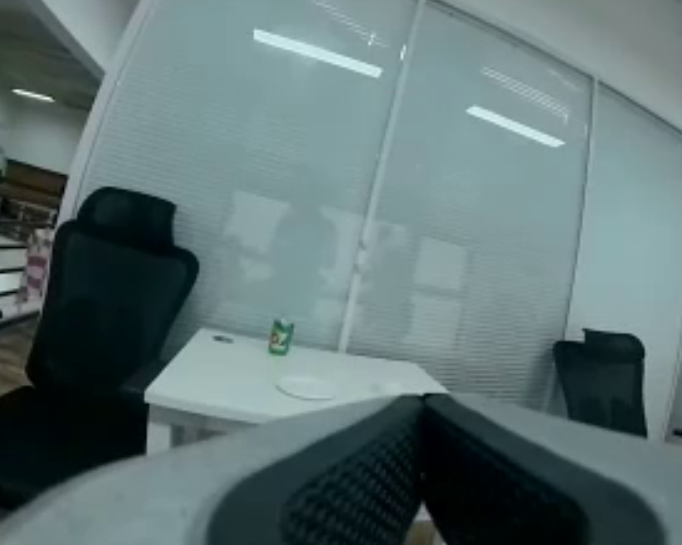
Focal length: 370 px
Report the depth value at point (x=354, y=245).
Answer:
4.8 ft.
What is the distance between the camera and point (x=217, y=207)?
Answer:
4.5 ft.
Work out whether point (x=367, y=182) or point (x=145, y=297) is the more distant one.
Answer:
Point (x=367, y=182).
What is the distance between the camera and point (x=220, y=60)?
Answer:
4.4 ft.
In this image, is point (x=227, y=33) over 9 ft away from the camera? Write 1 for yes and 0 for no.
Answer:
0
